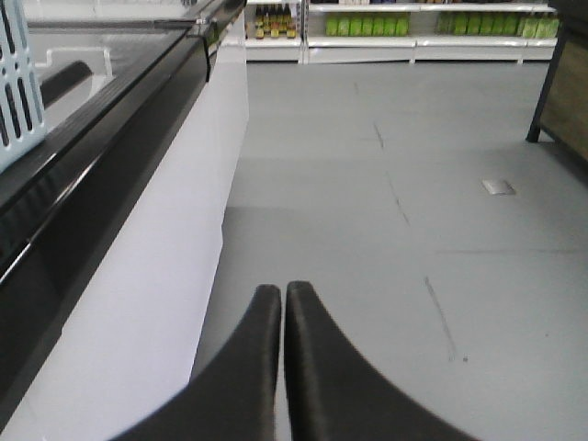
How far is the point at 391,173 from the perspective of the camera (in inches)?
84.97

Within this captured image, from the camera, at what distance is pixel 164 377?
64.5cm

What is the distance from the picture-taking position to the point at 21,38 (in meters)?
0.369

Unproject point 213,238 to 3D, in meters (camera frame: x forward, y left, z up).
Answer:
(1.021, 0.157, -0.085)

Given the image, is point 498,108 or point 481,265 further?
point 498,108

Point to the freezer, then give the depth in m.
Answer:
[111,165], 0.409 m

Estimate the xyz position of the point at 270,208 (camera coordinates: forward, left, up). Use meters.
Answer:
(1.897, 0.053, -0.031)

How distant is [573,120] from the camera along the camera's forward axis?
2086 millimetres

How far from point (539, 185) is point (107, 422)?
211.1 centimetres

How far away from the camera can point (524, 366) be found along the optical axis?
1224mm

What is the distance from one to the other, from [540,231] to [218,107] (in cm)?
137.3

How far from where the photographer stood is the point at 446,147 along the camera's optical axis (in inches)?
94.64

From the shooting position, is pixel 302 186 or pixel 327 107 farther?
pixel 327 107

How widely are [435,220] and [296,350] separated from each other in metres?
1.832

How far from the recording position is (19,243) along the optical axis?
0.281 metres

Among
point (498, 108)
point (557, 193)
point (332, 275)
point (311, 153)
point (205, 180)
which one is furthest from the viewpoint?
point (498, 108)

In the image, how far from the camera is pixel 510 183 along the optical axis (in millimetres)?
2077

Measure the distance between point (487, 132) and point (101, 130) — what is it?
2518mm
